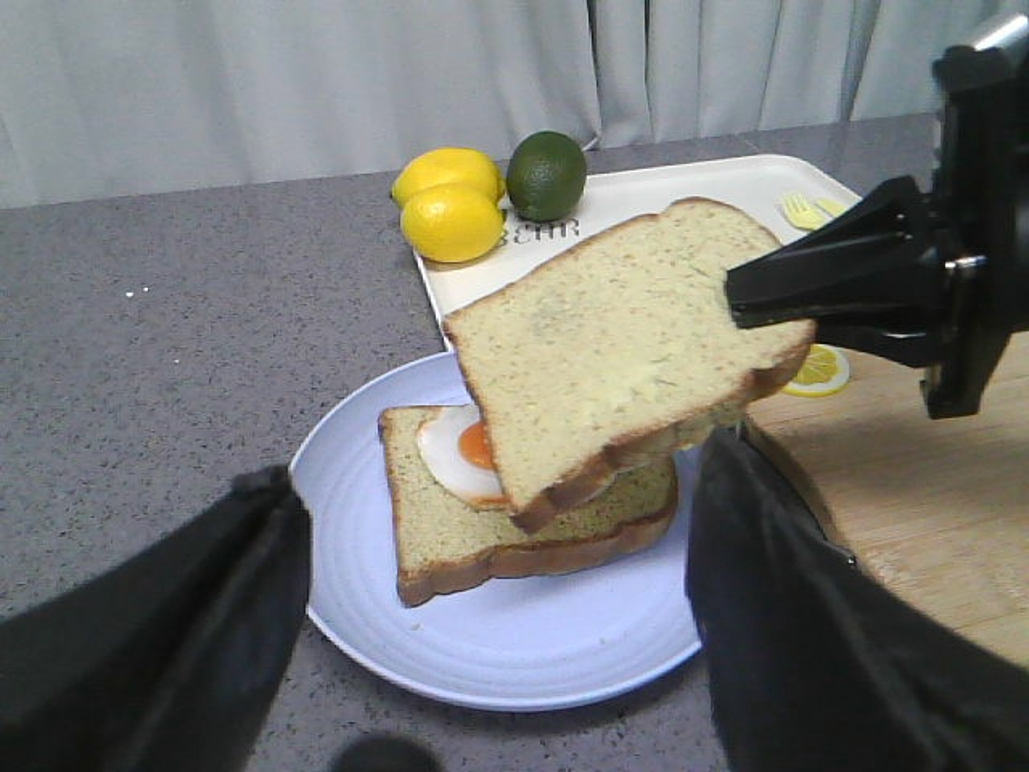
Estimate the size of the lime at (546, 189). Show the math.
Actual size ≈ 7.3 cm
Opposite edges: (546, 131), (546, 221)
Apparent size = 221 − 131 = 90 px
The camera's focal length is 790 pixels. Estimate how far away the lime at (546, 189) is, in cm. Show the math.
Distance from the camera = focal length × actual size / apparent size = 790 × 7.3 / 90 = 64.1 cm
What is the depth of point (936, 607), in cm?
33.3
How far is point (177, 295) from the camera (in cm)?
58.1
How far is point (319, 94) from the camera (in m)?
0.71
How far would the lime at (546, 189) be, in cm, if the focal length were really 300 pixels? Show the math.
Distance from the camera = focal length × actual size / apparent size = 300 × 7.3 / 90 = 24.3 cm
